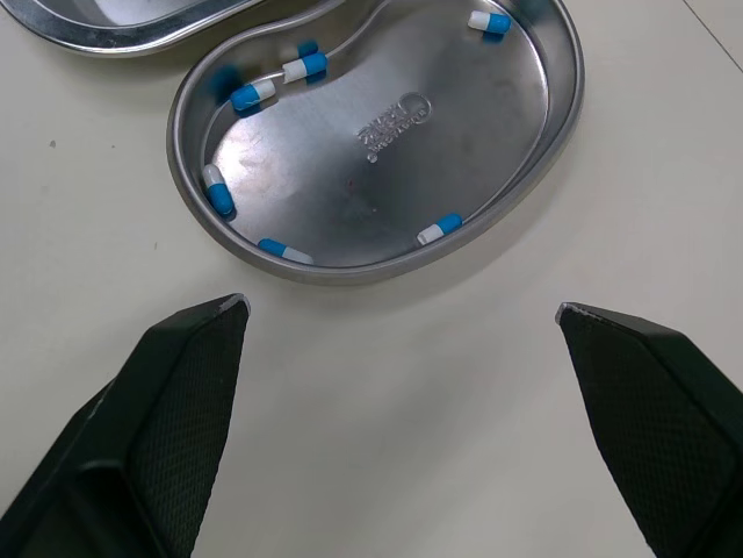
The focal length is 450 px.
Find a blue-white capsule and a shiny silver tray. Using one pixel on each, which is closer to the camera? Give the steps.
Blue-white capsule: at (272, 247), depth ≈ 16.8 cm
Shiny silver tray: at (496, 104), depth ≈ 19.9 cm
Comparison: 16.8 < 19.9
Closer to the camera: blue-white capsule
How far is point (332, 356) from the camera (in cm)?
16.5
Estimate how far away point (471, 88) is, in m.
0.200
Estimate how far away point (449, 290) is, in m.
0.178
